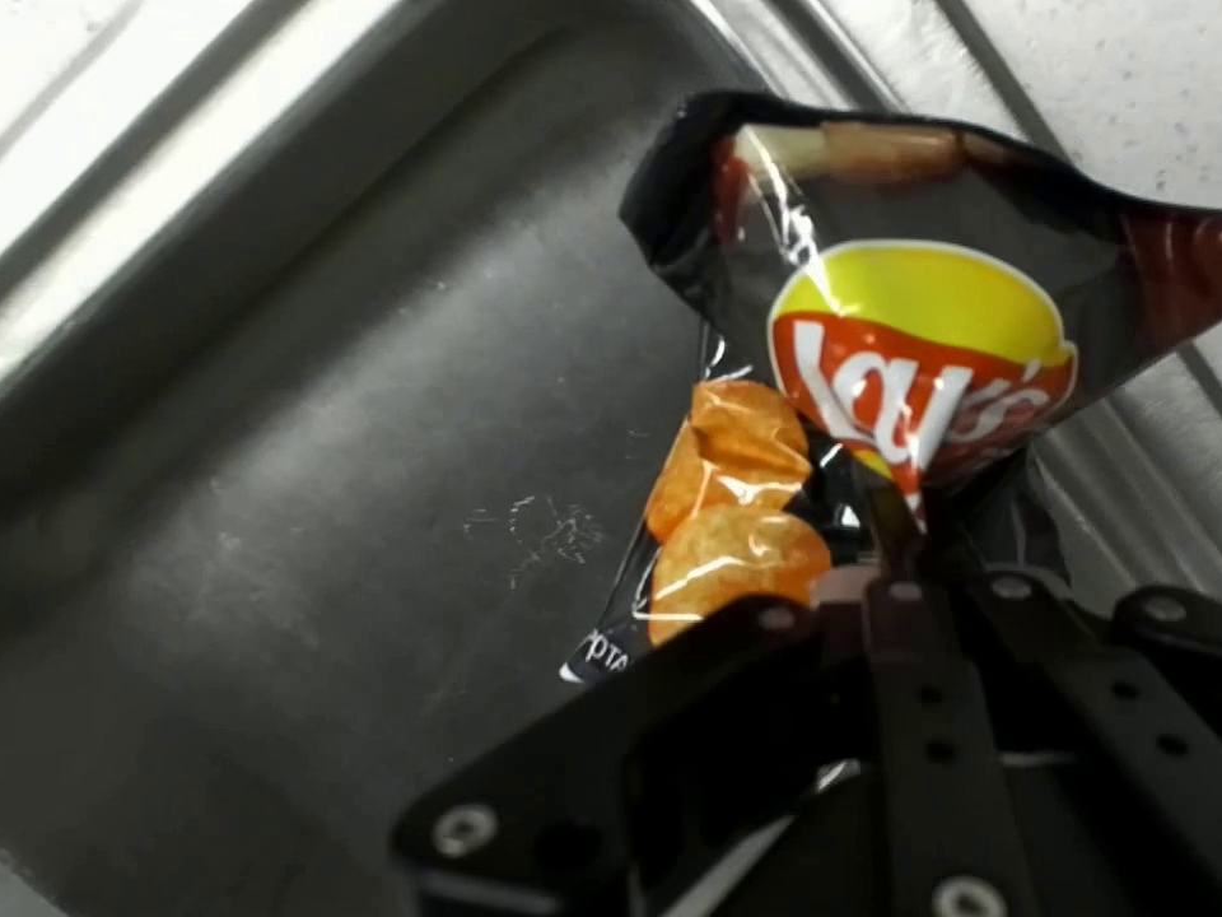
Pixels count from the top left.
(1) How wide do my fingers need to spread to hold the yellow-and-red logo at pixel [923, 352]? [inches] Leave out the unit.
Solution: 1.8
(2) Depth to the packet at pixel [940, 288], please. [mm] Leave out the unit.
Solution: 143
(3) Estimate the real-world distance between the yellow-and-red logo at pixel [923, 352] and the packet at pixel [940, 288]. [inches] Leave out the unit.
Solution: 0.4
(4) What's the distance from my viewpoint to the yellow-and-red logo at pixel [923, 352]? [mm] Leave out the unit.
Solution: 144
